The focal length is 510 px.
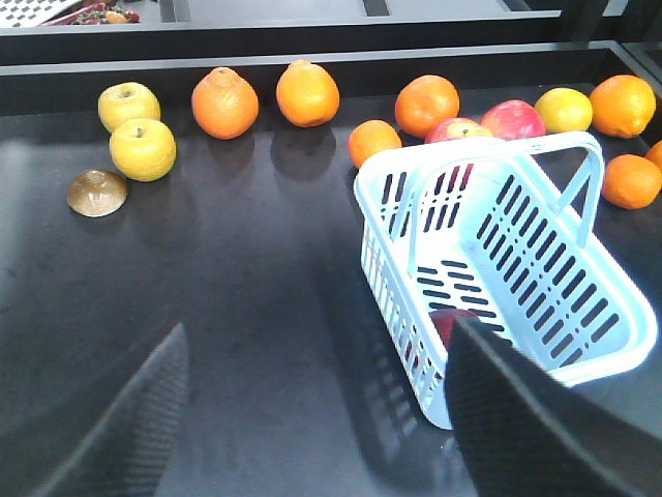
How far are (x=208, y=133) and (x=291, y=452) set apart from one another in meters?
0.451

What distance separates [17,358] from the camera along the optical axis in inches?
19.98

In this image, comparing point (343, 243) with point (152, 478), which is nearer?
point (152, 478)

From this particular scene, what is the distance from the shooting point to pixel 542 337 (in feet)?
1.759

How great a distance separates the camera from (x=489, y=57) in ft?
2.704

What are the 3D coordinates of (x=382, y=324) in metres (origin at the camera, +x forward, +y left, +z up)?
(0.563, -0.070, -0.108)

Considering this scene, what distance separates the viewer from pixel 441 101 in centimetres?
71.9

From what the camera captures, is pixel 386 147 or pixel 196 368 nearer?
pixel 196 368

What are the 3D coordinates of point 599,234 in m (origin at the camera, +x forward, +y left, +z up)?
(0.668, -0.364, -0.011)

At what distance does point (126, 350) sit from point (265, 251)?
0.188 metres

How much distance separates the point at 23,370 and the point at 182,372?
1.559 ft

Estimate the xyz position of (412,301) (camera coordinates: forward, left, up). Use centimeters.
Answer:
(41.7, -7.6, -6.2)

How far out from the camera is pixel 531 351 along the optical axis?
53.9cm

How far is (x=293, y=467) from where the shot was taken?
1.516ft

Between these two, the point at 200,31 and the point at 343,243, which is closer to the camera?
the point at 343,243

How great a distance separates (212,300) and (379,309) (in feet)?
0.611

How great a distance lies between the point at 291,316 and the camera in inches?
22.12

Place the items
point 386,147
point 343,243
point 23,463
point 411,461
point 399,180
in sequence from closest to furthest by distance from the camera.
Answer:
point 23,463, point 411,461, point 399,180, point 343,243, point 386,147

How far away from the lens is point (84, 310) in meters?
0.549

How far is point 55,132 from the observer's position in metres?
0.733

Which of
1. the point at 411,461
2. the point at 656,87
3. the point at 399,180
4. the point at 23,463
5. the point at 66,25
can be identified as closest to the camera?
the point at 23,463

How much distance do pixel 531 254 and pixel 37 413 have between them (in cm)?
50.1

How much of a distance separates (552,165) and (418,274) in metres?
0.308
